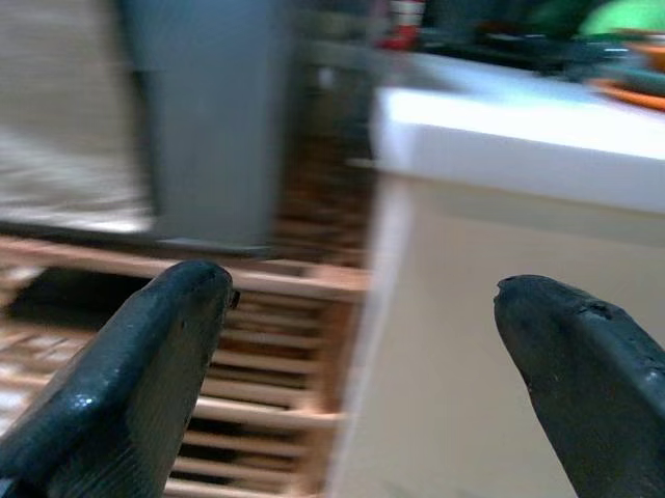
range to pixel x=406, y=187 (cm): 30.1
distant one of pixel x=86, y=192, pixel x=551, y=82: pixel x=551, y=82
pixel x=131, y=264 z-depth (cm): 41.4
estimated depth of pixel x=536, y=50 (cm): 86.0
